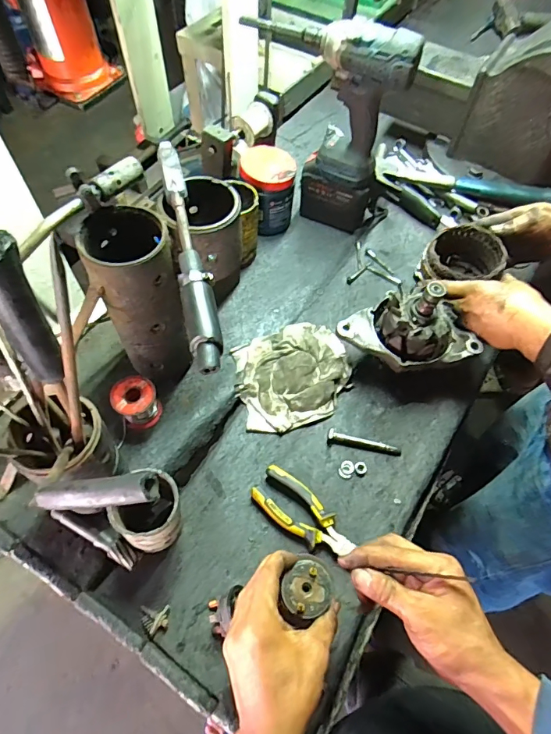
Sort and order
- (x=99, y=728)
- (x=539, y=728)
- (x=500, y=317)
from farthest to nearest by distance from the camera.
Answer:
(x=99, y=728) > (x=500, y=317) > (x=539, y=728)

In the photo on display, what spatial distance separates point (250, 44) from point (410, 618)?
3.562 ft

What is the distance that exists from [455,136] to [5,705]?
170.6cm

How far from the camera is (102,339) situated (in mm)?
644

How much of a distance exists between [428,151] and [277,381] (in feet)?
2.04

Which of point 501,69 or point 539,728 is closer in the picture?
point 539,728

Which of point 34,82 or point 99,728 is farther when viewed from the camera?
point 99,728

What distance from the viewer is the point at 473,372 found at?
649 millimetres

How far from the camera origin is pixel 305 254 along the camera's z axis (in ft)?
2.50

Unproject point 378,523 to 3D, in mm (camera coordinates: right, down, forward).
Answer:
(131, 199, 547)

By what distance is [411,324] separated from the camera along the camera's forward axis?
0.56m

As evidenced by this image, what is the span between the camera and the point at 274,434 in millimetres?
598

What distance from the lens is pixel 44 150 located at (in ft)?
7.55

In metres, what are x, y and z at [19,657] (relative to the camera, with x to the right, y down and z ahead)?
(-0.698, 0.795, 1.183)

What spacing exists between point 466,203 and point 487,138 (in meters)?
0.13

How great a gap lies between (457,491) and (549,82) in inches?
42.21

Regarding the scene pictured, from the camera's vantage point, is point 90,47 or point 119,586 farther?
point 90,47

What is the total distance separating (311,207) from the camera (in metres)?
0.78

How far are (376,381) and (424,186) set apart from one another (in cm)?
45.6

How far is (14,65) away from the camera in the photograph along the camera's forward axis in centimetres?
70.6

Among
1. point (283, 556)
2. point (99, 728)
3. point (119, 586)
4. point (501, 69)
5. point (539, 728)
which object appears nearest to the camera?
point (539, 728)

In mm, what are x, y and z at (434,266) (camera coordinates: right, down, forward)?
(230, -145, 628)

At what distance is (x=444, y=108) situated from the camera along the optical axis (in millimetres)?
835
